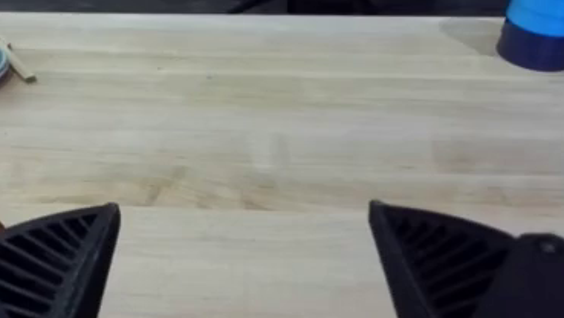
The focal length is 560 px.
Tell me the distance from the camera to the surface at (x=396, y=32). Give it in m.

around 0.615 m

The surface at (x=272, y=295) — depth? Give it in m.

around 0.346 m

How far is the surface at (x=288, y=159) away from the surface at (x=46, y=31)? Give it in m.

around 0.336 m

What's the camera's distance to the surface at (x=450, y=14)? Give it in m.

around 2.557 m

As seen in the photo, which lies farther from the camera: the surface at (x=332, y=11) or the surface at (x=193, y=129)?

the surface at (x=332, y=11)

